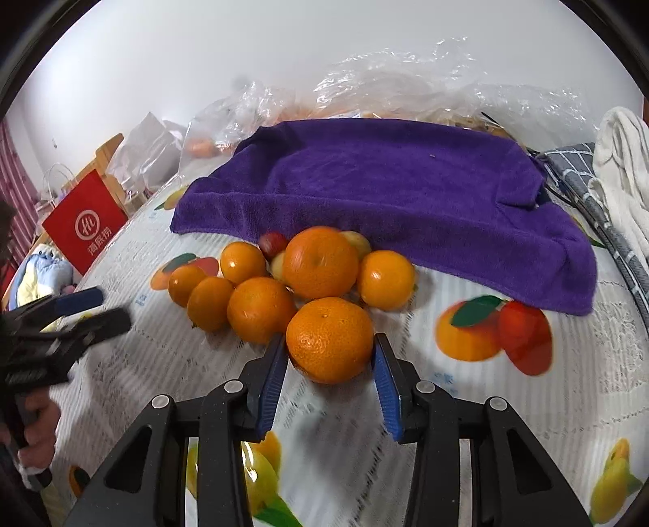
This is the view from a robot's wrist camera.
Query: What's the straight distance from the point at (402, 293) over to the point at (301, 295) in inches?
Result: 2.2 in
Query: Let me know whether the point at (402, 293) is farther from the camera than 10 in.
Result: No
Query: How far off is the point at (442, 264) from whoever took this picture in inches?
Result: 6.0 in
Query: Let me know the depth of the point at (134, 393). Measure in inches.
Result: 4.9 in
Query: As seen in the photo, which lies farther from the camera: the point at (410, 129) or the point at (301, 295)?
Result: The point at (410, 129)
